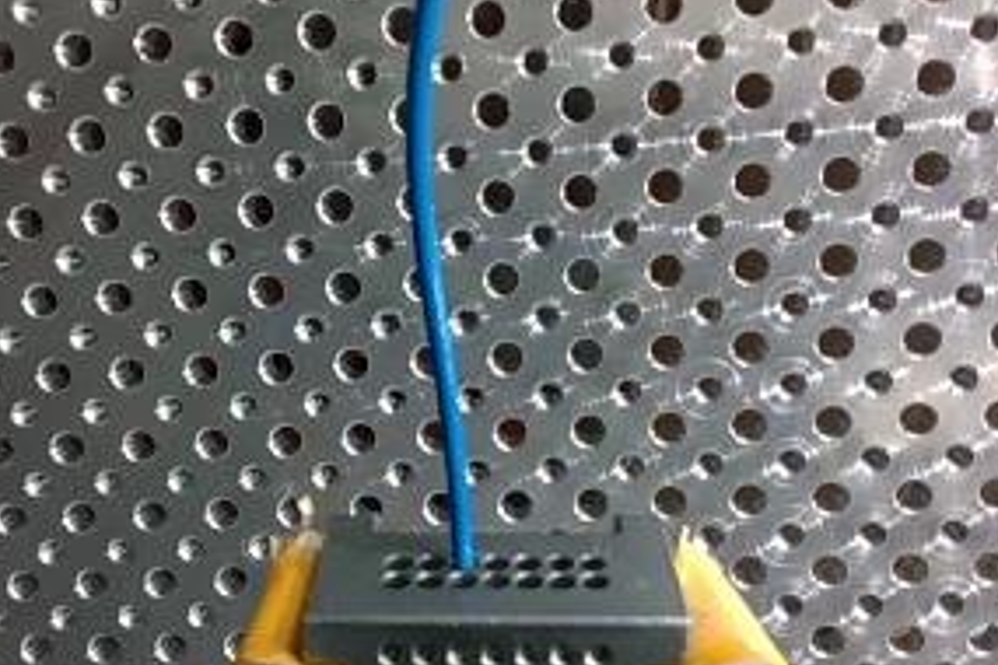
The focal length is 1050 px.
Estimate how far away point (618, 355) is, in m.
0.264
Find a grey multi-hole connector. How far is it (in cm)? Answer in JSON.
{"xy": [565, 614], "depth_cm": 11.1}
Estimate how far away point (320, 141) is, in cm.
25.6
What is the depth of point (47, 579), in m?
0.297
